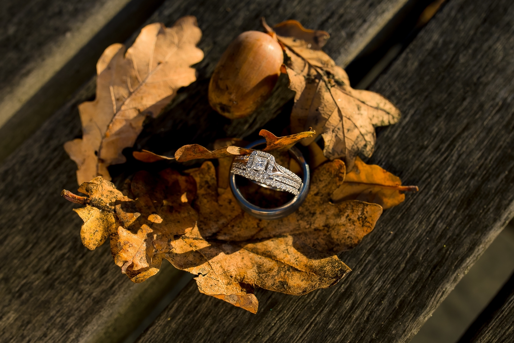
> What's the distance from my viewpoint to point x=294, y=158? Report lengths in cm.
It's 11.8 centimeters away.
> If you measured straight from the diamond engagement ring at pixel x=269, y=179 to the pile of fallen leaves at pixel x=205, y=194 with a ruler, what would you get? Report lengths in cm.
Straight line: 2.3 centimeters.
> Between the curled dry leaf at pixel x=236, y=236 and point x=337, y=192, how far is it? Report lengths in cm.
3.2 centimeters
